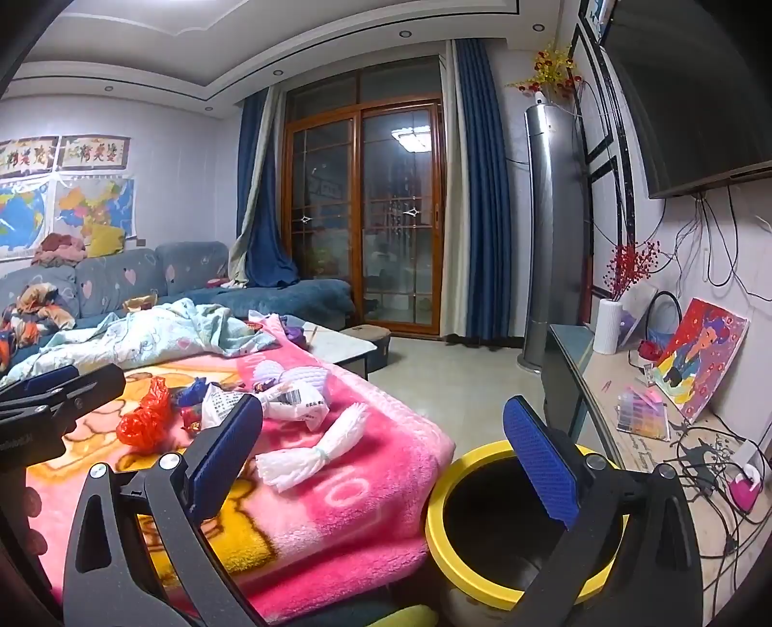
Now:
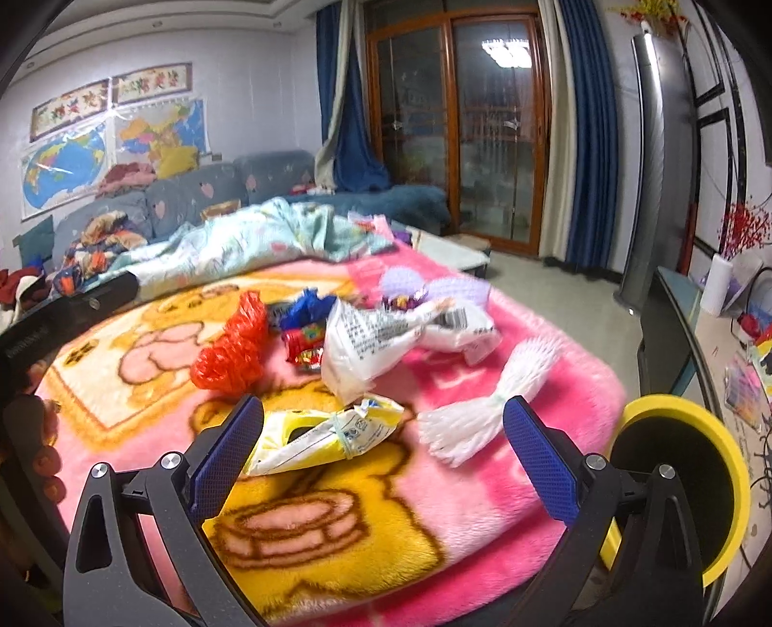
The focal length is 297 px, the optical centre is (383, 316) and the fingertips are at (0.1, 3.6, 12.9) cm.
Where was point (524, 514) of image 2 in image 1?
[339, 529]
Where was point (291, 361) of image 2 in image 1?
[184, 429]
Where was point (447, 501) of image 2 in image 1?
[277, 515]
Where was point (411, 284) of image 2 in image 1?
[273, 374]
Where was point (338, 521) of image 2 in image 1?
[206, 524]
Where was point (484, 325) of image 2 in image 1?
[313, 400]
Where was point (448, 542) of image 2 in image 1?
[277, 541]
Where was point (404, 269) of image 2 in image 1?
[270, 362]
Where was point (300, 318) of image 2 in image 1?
[191, 398]
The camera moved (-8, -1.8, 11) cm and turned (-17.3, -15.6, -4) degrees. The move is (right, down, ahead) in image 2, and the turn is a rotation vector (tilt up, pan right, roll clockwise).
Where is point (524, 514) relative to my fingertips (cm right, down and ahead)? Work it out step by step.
In image 1: (339, 529)
Lens distortion: too large to triangulate
Depth by eye ≈ 15.1 cm
Right of the camera ≈ 9.5 cm
Down from the camera ≈ 13.5 cm
From the fingertips = (right, down, depth) − fingertips = (9.5, 13.5, 15.1) − (0.1, 3.6, 12.9) = (9.4, 9.9, 2.2) cm
Would the fingertips close on that exact spot? no
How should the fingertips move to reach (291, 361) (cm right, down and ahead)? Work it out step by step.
In image 1: (184, 429)
Lens distortion: too large to triangulate
Depth by eye ≈ 27.9 cm
Right of the camera ≈ -9.1 cm
Down from the camera ≈ 4.4 cm
From the fingertips = (right, down, depth) − fingertips = (-9.1, 4.4, 27.9) − (0.1, 3.6, 12.9) = (-9.2, 0.8, 15.0) cm
Would the fingertips close on that exact spot? no
